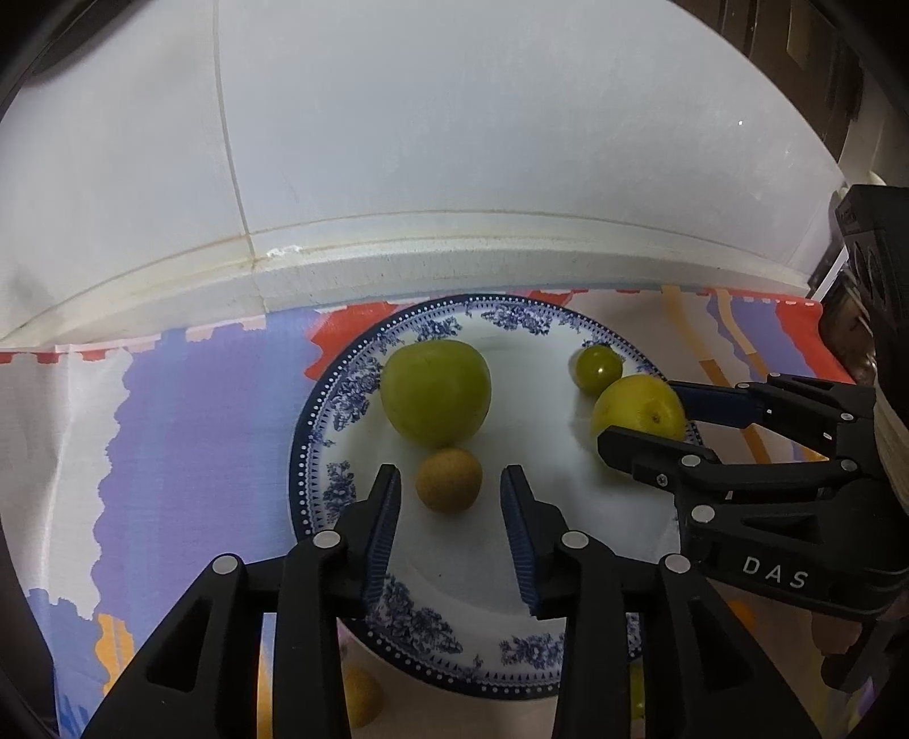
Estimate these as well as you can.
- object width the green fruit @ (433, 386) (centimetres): 4.6
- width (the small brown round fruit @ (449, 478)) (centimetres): 2.6
